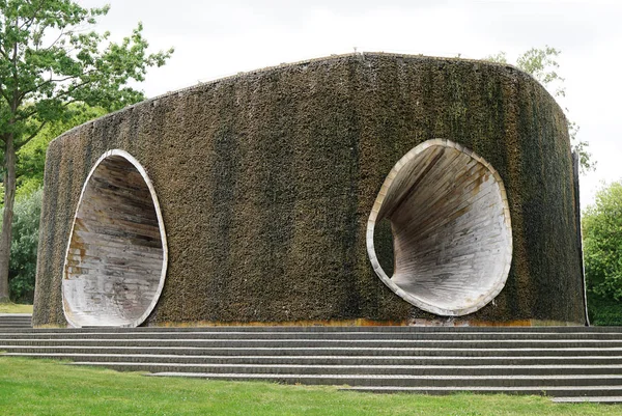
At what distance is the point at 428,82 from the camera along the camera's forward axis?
1167cm

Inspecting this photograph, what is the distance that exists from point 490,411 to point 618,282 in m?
20.1

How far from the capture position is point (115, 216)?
15445 millimetres

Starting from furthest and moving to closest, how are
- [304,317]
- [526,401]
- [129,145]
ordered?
[129,145] > [304,317] > [526,401]

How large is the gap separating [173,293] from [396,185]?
4564 mm

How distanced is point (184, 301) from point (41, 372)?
432 cm

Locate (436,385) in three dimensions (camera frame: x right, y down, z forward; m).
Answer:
(1.32, 1.86, 7.00)

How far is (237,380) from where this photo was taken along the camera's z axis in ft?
25.4

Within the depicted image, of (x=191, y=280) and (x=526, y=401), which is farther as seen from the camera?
(x=191, y=280)

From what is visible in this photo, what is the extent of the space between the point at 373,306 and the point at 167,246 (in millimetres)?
4387

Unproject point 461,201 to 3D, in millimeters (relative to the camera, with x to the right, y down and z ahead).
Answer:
(2735, -113, 12102)

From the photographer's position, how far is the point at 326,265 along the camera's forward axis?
1095 centimetres

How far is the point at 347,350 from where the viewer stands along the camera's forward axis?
27.3 ft

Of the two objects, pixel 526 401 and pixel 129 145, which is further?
pixel 129 145

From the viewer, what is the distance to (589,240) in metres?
24.2

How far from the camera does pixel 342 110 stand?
11.4 metres

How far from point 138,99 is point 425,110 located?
14.5 metres

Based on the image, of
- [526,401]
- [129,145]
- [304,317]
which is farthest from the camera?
[129,145]

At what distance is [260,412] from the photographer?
5441 mm

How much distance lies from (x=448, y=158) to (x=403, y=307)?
2.84 m

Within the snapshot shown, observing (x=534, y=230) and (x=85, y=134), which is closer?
(x=534, y=230)

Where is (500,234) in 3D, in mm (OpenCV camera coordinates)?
(3249, 463, 11461)

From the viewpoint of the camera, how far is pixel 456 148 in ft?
37.7
